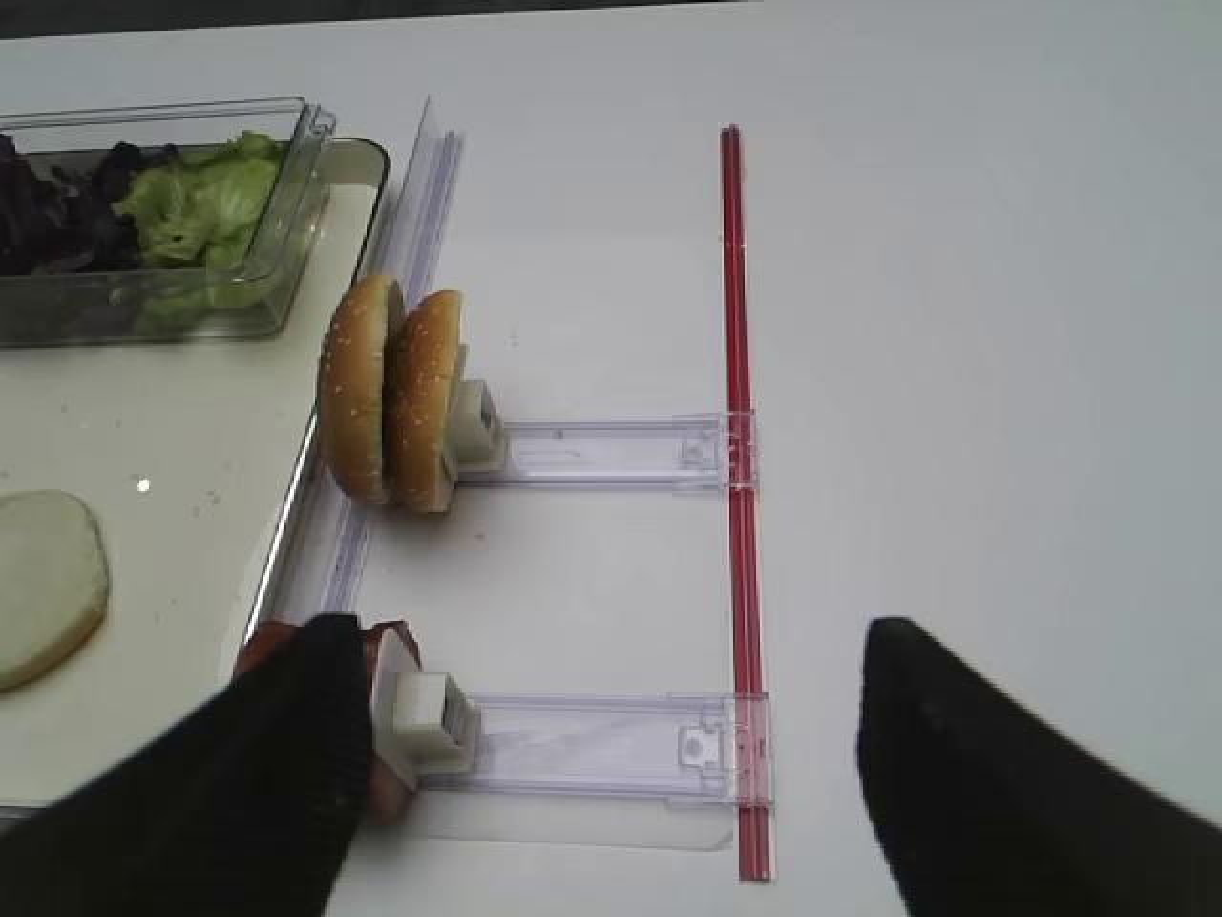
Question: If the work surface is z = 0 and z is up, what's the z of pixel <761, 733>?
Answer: roughly 0 mm

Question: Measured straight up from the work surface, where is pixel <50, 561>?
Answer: roughly 15 mm

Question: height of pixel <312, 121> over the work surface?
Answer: roughly 42 mm

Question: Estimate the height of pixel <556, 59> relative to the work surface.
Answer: roughly 0 mm

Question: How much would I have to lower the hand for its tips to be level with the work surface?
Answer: roughly 219 mm

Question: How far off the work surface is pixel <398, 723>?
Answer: roughly 44 mm

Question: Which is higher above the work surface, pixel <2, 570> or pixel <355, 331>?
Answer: pixel <355, 331>

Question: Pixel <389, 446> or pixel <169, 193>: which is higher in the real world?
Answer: pixel <389, 446>

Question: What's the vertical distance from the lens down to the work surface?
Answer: roughly 334 mm

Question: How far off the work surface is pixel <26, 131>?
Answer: roughly 33 mm

